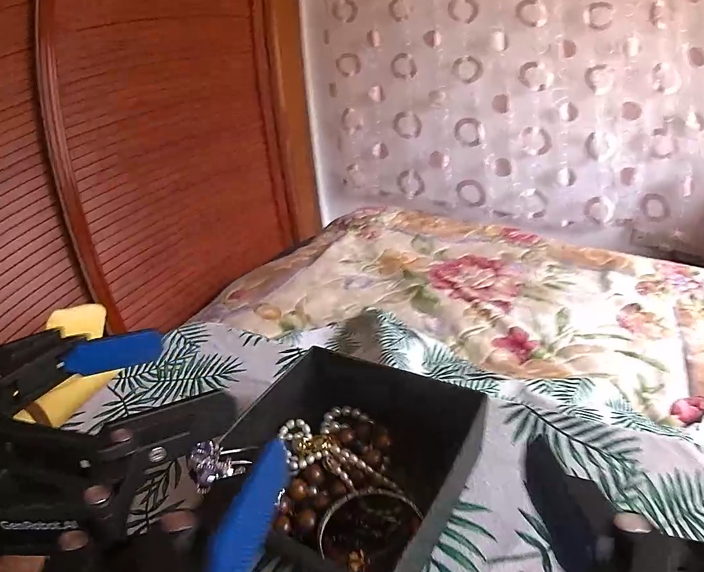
nearest to cam (the surface at x=603, y=150|the surface at x=499, y=269) ... The surface at x=499, y=269.
the surface at x=245, y=361 to the surface at x=499, y=269 dist ... 34.3 in.
the surface at x=245, y=361 depth (from camera) ... 14.6 in.
the surface at x=371, y=462 vs the surface at x=526, y=217 farther ... The surface at x=526, y=217.
the surface at x=581, y=271–the surface at x=371, y=462 distance ... 40.6 in.
